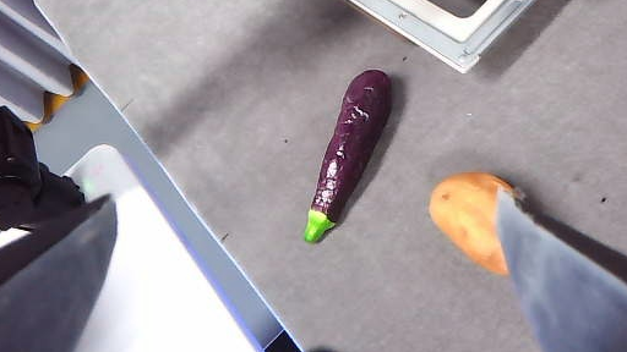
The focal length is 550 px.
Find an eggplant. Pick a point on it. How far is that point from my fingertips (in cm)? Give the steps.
Where the fingertips would meet: at (314, 207), depth ≈ 13.4 cm
Eggplant: at (353, 130), depth ≈ 49.2 cm
Ahead = object depth − fingertip depth = 49.2 − 13.4 = 35.8 cm
Right of the fingertips ≈ 3.5 cm
Down from the fingertips ≈ 0.0 cm
Straight-line distance = √(ahead² + right² + down²) = √(35.8² + 3.5² + 0.0²) = 36.0 cm
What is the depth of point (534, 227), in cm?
11.4
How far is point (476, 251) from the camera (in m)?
0.402
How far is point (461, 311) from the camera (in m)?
0.430
